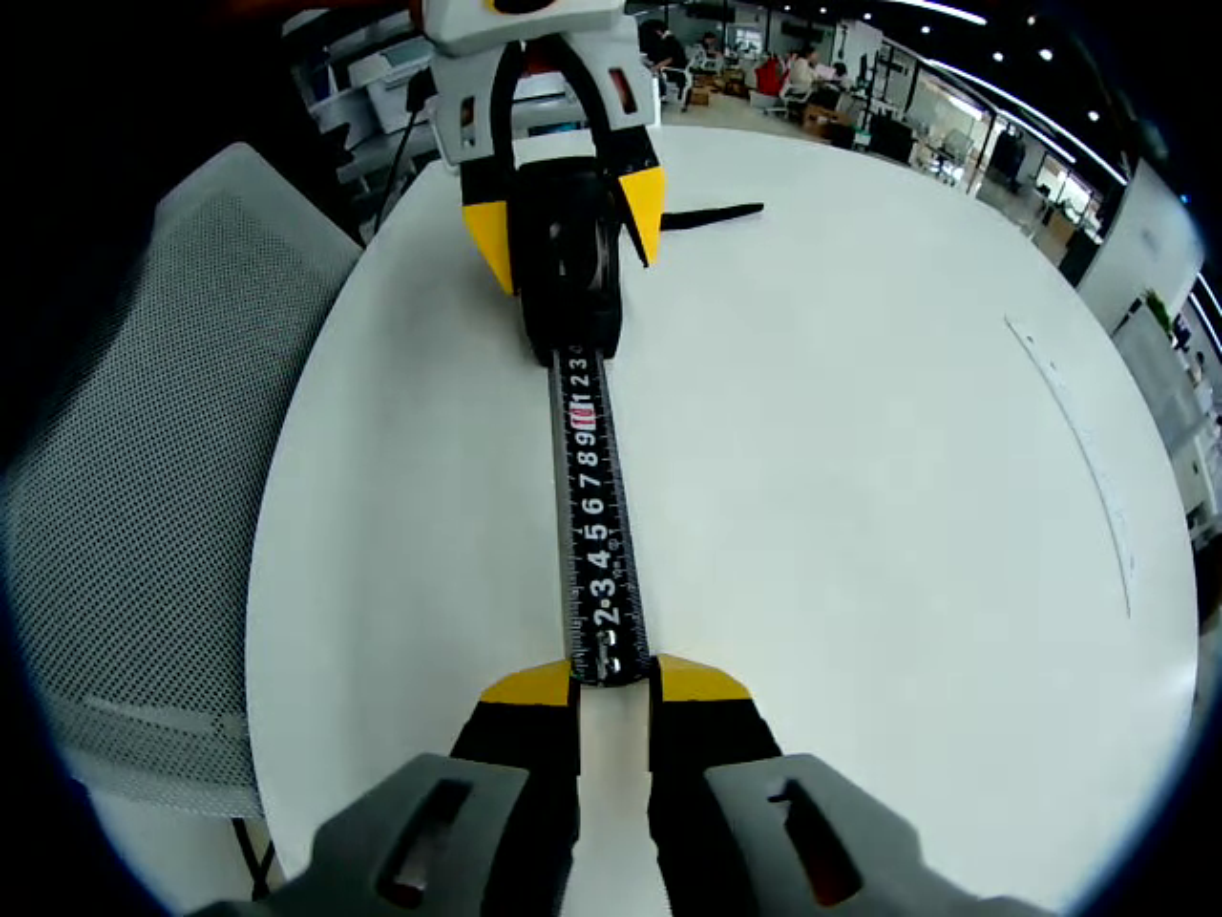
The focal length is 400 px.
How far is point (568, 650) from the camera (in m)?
0.12
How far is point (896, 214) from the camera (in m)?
0.30
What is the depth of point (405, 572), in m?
0.14
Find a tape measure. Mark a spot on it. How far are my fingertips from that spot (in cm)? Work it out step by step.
Where the fingertips would meet: at (629, 657), depth ≈ 12.5 cm
Tape measure: at (608, 644), depth ≈ 11.6 cm
Forward = object depth − fingertip depth = 11.6 − 12.5 = -0.9 cm
Right of the fingertips ≈ -0.7 cm
Down from the fingertips ≈ -0.9 cm
Straight-line distance = √(forward² + right² + down²) = √((-0.9)² + (-0.7)² + (-0.9)²) = 1.5 cm
